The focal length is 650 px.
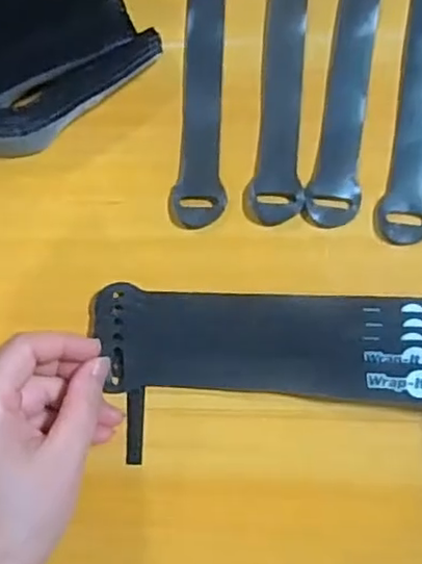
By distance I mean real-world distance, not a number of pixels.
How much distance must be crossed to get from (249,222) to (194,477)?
135mm

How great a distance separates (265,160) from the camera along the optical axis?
1.146 ft

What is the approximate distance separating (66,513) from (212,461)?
0.266 feet

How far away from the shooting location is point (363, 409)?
1.096 ft

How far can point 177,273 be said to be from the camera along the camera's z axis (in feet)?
1.121

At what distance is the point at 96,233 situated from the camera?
1.131 ft

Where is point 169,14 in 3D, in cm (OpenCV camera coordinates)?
(-2.3, -14.5, 36.4)

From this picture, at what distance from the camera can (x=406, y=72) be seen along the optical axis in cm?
35.5

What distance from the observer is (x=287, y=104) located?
354 mm

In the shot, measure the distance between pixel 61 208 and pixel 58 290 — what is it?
0.146ft

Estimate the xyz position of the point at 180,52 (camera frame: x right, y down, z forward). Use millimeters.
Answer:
(-18, -124, 361)

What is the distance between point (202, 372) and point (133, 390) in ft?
0.122

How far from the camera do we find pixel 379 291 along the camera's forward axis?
338 millimetres

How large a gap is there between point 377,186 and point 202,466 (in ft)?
0.555

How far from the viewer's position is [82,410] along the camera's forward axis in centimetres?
30.6

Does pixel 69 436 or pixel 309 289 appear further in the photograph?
pixel 309 289

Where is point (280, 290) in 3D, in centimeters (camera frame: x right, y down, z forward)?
(3.5, 0.5, 34.1)

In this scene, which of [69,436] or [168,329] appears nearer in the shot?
[69,436]

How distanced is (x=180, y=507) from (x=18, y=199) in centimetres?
18.5

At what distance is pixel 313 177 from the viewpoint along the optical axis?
13.60 inches
